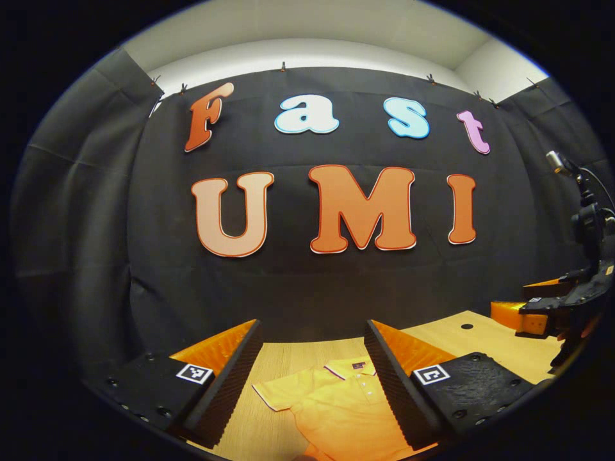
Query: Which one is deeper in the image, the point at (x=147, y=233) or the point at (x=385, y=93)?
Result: the point at (x=385, y=93)
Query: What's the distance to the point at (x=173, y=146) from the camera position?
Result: approximately 67.7 centimetres
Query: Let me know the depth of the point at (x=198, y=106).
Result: approximately 70.2 centimetres
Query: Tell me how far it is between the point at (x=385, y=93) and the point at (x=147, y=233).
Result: approximately 120.4 centimetres
